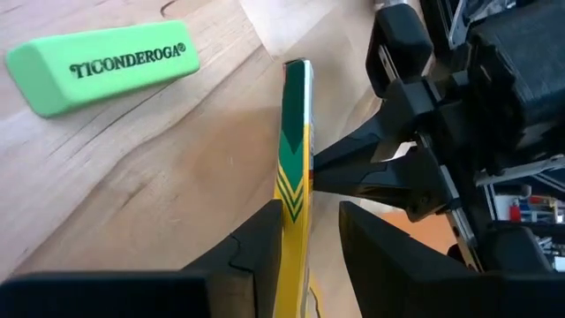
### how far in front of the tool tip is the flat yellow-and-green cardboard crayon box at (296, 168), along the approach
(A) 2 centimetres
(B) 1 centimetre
(B) 1 centimetre

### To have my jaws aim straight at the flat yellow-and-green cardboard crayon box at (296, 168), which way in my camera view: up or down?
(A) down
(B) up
(B) up

